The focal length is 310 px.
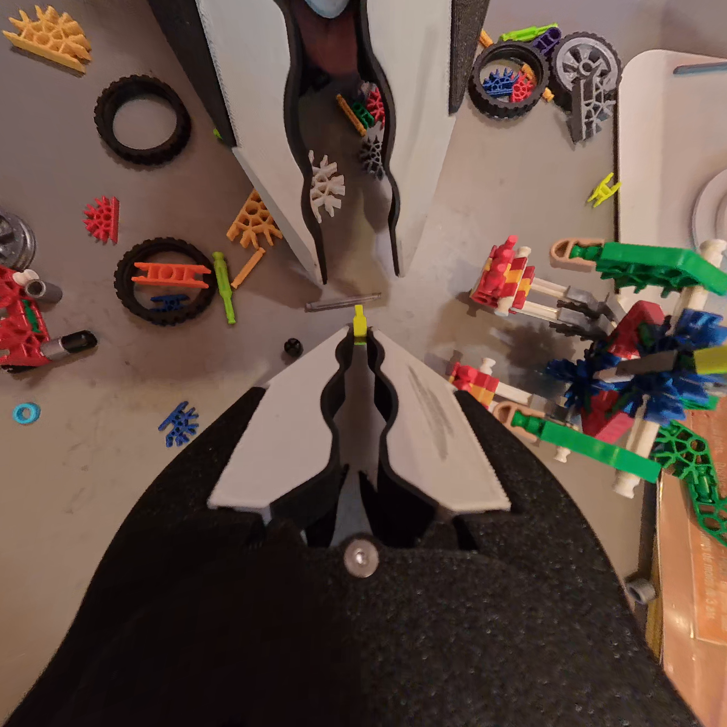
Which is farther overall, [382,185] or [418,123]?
[382,185]

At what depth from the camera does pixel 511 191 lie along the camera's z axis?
17.8 cm

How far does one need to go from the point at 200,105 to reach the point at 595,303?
23.0 cm

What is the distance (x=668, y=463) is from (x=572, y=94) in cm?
21.1

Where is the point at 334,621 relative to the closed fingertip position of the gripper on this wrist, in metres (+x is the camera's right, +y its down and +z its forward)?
(-0.005, 0.052, -0.108)

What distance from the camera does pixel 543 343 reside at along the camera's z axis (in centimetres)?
17.3

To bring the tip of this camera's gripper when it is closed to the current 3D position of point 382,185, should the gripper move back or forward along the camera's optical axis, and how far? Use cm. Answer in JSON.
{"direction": "forward", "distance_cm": 2.0}

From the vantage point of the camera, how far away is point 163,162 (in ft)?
0.535

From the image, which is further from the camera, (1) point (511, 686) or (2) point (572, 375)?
(2) point (572, 375)

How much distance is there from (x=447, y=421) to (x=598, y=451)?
49mm

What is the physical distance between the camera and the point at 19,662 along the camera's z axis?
14.0cm

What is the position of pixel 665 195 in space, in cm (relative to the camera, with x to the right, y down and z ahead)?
(18.0, -10.0, 18.2)

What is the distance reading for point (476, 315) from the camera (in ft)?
0.563

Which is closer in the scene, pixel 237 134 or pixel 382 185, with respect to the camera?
pixel 237 134

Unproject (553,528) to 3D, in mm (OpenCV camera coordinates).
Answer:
(37, 32, 60)

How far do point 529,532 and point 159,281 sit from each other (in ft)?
0.580

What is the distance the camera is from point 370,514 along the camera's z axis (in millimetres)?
159

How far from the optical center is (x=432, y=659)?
4.1 cm

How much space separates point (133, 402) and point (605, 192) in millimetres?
284

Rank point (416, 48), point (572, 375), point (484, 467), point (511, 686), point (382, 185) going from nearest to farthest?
point (511, 686)
point (484, 467)
point (416, 48)
point (572, 375)
point (382, 185)

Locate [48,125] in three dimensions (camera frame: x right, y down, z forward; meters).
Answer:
(-0.164, -0.124, 0.159)

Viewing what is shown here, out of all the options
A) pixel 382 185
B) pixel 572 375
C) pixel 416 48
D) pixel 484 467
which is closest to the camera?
pixel 484 467

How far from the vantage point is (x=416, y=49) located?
0.093m

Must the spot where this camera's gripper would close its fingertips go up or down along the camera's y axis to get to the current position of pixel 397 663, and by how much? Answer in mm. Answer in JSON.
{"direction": "down", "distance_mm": 55}

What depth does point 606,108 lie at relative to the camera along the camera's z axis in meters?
0.176

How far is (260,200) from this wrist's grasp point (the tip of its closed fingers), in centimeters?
9.4

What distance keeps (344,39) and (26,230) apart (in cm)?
17.5
